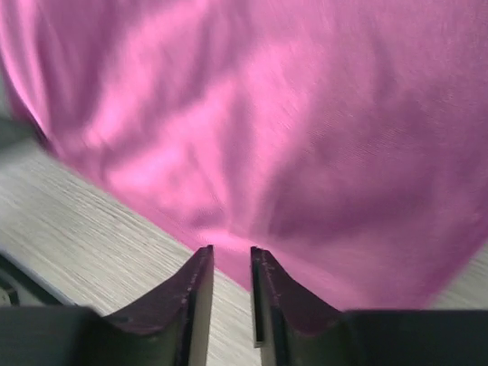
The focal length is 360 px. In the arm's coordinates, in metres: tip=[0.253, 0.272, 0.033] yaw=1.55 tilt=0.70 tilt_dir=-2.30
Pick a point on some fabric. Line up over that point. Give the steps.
Fabric: pixel (342, 135)
Spot straight below the gripper: (265, 229)
Gap right in the image ≈ 0.033 m
Gap up in the image ≈ 0.052 m
Image right, in the arm's axes = (cos(yaw), sin(yaw)) = (cos(1.55), sin(1.55)) = (0.021, 1.000)
Image up, in the arm's axes = (-sin(yaw), cos(yaw)) = (-1.000, 0.021)
Move = gap right · image right + gap up · image up = 0.033 · (0.021, 1.000) + 0.052 · (-1.000, 0.021) = (-0.051, 0.034) m
Goal = tip + move = (0.253, 0.272) + (-0.051, 0.034) = (0.202, 0.306) m
Length of the move = √((-0.051)² + 0.034²) = 0.061 m
Lined up to begin with (within 0.02 m)? 0.061 ≥ 0.02, so no
